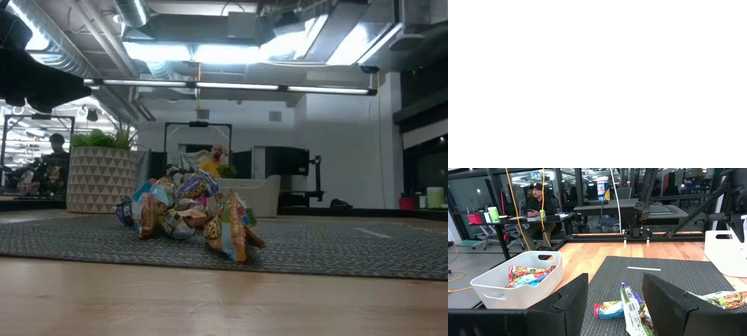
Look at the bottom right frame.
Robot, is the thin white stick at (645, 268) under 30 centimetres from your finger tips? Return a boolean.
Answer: false
